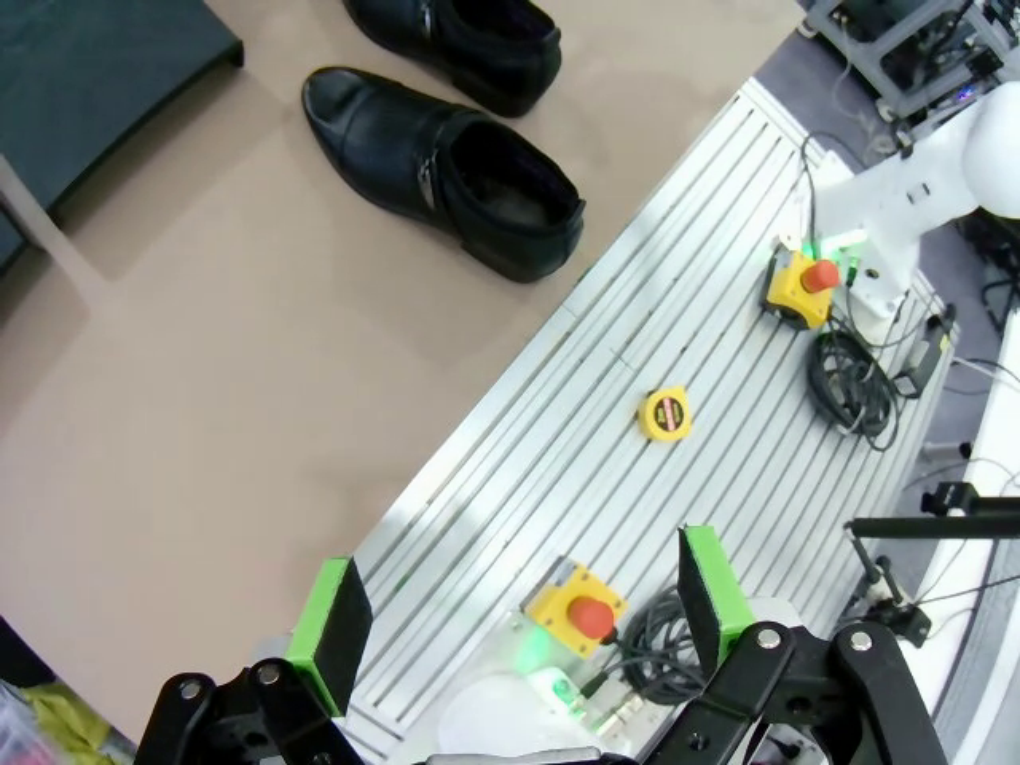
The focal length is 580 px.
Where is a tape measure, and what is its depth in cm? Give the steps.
Position in the image: (665, 415)
Endpoints: (657, 389), (669, 442)
Apparent size = √((669 − 657)² + (442 − 389)²) = 54 px
Real size ≈ 6.1 cm
Depth = focal length × real size ÷ apparent size = 580 × 6.1 ÷ 54 = 65.5 cm
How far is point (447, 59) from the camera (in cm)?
45.1
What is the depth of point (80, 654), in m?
0.348
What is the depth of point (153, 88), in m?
0.354
